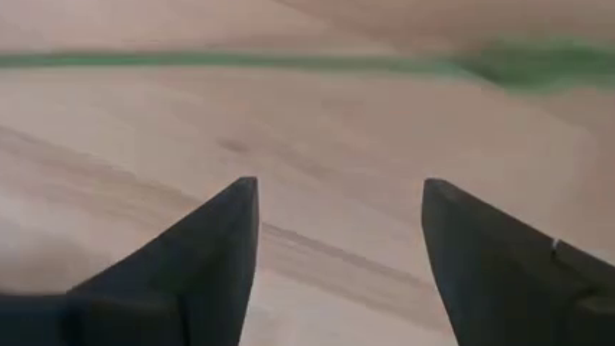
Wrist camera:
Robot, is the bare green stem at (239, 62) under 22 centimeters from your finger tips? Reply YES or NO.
YES
